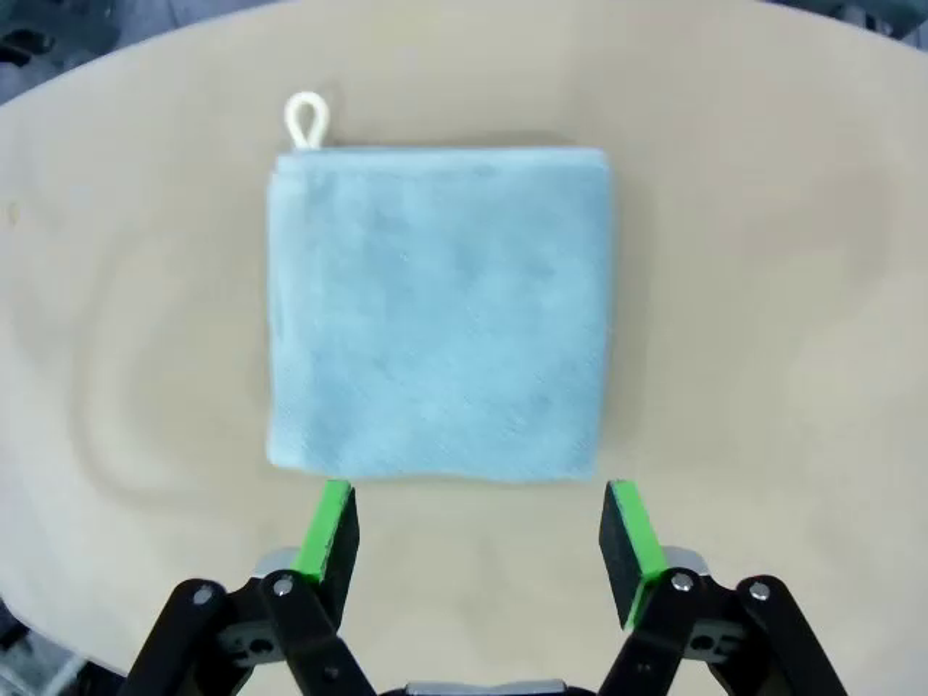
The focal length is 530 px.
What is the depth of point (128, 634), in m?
0.403
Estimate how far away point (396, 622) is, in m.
0.338
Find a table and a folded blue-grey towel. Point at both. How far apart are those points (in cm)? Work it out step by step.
Table: pixel (783, 292), depth: about 24.9 cm
Folded blue-grey towel: pixel (435, 312), depth: about 26.4 cm
Offset in the image plane: about 18.8 cm
Depth offset = 26.4 - 24.9 = 1.5 cm
Total distance = sqrt(offset in the image plane^2 + depth offset^2) = sqrt(18.8^2 + 1.5^2) = 18.9 cm
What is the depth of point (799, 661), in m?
0.067
